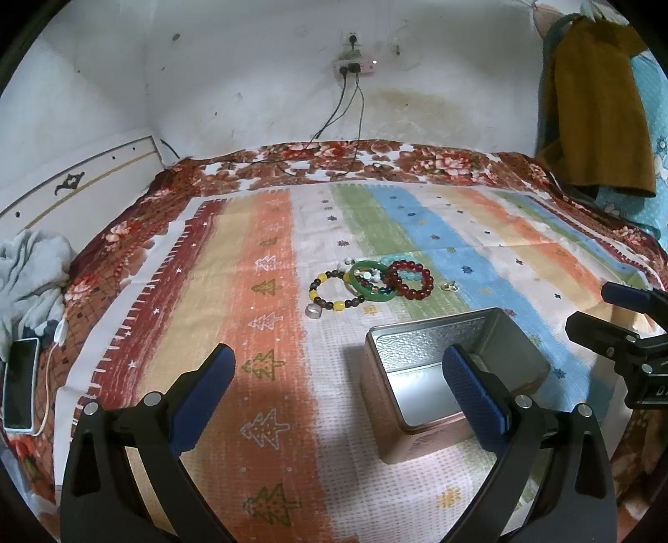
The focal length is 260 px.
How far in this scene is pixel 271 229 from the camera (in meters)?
0.506

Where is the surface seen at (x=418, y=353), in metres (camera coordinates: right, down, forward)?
(0.077, 0.073, 0.228)

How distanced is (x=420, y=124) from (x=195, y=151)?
109.9 cm

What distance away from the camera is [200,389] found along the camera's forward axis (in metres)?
0.074

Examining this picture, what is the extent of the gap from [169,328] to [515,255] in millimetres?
623

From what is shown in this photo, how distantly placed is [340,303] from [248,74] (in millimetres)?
1133

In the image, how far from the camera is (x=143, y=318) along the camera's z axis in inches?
11.12

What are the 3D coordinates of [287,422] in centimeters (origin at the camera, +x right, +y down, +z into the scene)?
(-4.3, 12.4, 18.9)

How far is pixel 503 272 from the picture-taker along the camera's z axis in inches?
15.36

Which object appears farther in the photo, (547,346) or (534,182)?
(534,182)

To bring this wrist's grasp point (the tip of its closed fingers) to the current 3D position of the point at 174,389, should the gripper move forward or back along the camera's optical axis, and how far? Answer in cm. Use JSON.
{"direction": "back", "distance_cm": 6.3}

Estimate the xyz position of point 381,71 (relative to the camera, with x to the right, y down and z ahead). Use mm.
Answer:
(199, -929, 883)

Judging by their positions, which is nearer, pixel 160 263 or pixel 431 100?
pixel 160 263

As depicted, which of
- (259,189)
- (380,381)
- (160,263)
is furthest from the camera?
(259,189)

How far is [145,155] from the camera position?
80.3 cm

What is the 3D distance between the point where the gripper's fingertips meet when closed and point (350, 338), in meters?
0.152

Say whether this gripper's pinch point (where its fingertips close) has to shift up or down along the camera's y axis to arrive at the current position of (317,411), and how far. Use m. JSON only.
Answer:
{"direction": "down", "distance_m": 0.083}

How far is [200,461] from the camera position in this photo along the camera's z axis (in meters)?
0.147

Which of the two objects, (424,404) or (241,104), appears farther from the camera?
(241,104)

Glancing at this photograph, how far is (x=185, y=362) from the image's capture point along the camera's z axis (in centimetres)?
23.5

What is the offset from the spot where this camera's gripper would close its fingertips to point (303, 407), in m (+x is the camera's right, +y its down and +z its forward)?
(-0.030, 0.081, 0.073)

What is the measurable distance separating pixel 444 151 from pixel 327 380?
112.3cm

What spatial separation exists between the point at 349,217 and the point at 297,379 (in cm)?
40.7

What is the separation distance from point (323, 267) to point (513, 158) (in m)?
1.276

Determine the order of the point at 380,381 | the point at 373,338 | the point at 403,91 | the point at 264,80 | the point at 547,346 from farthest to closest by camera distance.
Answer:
the point at 403,91
the point at 264,80
the point at 547,346
the point at 373,338
the point at 380,381

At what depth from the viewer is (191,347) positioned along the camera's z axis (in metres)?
0.254

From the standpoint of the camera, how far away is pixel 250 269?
39.2 cm
